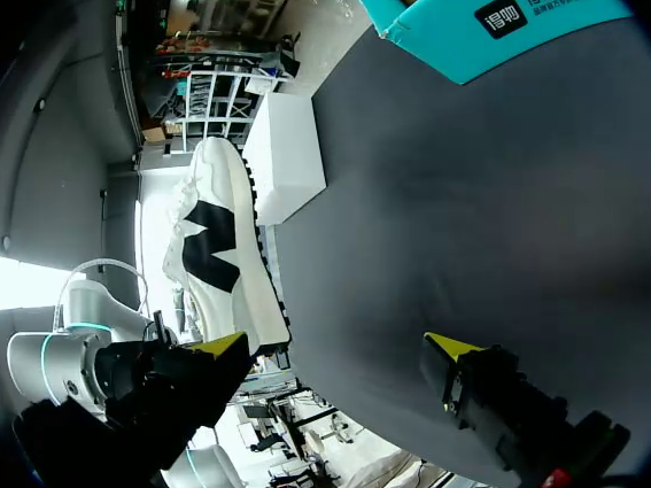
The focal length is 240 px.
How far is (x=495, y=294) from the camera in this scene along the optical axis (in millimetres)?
251

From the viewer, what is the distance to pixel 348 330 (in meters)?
0.567

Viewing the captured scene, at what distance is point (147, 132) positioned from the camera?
3337 millimetres

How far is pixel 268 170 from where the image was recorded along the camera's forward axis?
56.1 centimetres

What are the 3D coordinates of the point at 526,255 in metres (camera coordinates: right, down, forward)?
(0.236, 0.012, 0.212)

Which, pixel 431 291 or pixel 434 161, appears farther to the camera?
pixel 431 291

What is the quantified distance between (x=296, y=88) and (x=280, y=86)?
0.722 m

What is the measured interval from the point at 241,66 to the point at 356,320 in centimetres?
336.3

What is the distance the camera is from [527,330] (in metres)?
0.206

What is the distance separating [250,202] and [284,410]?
526.2 cm

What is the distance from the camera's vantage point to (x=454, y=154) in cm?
28.9

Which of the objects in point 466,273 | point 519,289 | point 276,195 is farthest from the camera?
point 276,195

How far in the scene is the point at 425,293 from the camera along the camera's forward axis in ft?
1.179

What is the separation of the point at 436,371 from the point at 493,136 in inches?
11.61

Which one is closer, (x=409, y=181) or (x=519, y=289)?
(x=519, y=289)

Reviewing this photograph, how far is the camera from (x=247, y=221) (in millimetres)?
239

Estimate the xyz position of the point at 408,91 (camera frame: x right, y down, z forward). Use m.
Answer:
(0.140, -0.266, 0.340)
